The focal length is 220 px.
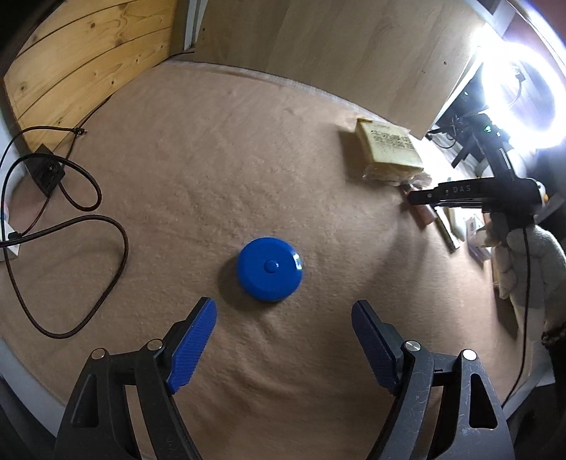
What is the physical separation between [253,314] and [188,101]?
0.973 feet

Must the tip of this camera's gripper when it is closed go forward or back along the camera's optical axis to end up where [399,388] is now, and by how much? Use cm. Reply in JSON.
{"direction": "back", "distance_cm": 7.6}

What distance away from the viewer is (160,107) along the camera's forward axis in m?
0.231

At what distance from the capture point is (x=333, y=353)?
0.515ft

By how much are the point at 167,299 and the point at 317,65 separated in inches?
18.22

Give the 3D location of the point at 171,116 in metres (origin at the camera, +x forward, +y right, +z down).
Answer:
(0.227, -0.150, -0.165)

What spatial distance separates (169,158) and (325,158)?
0.602 feet

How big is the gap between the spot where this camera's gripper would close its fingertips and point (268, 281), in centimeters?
2.8

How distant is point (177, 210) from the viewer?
6.90 inches

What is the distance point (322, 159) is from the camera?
253mm

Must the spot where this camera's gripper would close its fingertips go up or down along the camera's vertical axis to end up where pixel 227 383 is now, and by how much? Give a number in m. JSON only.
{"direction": "down", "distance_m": 0.067}

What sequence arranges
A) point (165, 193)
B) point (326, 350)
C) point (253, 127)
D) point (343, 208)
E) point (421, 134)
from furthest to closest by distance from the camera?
1. point (421, 134)
2. point (253, 127)
3. point (343, 208)
4. point (165, 193)
5. point (326, 350)

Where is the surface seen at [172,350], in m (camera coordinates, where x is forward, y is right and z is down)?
(0.067, -0.042, 0.041)

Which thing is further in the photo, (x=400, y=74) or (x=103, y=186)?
(x=400, y=74)

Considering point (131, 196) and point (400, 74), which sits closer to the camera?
point (131, 196)

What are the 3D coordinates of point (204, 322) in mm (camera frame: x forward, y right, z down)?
(96, -38, 40)

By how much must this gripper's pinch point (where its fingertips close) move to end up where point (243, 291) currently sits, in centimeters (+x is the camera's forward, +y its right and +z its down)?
(3.1, -3.1, 0.4)

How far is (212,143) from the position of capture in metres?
0.220

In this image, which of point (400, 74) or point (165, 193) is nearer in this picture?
point (165, 193)

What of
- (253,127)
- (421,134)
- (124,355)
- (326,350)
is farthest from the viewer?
(421,134)

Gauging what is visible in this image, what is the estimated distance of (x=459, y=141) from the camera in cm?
48.0

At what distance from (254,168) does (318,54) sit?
1.053 ft

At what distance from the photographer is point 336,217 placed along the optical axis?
21.8cm

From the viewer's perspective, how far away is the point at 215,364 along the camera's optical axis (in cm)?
13.2

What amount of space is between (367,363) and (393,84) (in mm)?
488

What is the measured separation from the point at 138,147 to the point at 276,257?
205 mm

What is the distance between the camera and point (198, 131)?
0.224 m
